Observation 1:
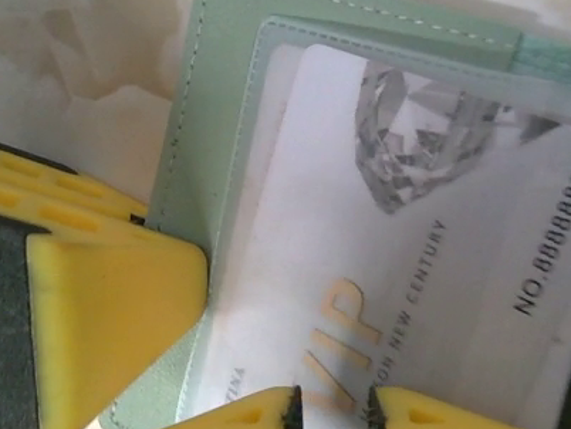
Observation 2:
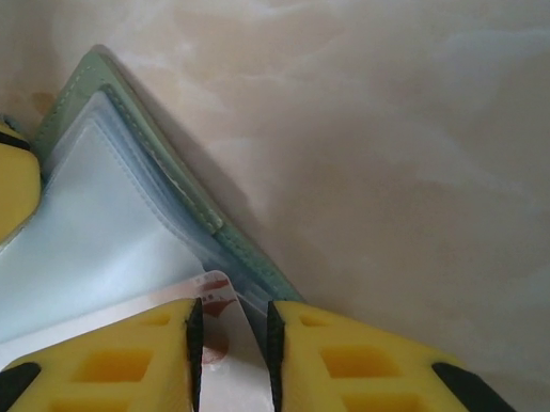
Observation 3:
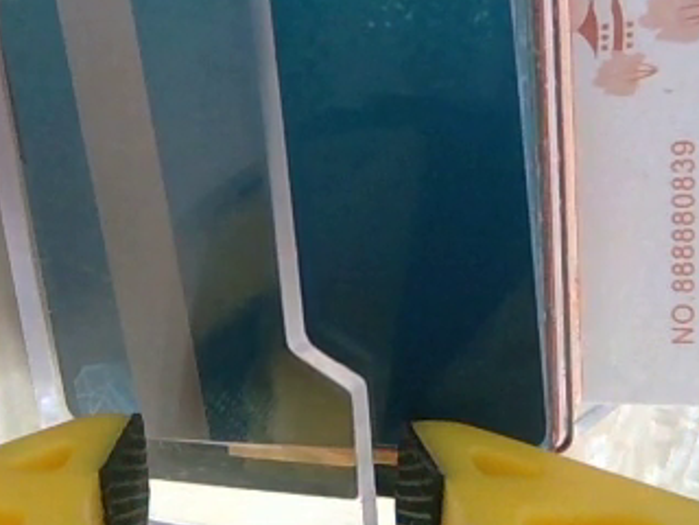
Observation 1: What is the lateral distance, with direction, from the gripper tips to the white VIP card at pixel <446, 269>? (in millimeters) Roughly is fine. 18 millimetres to the right.
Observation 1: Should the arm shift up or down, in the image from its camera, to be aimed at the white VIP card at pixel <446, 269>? Up.
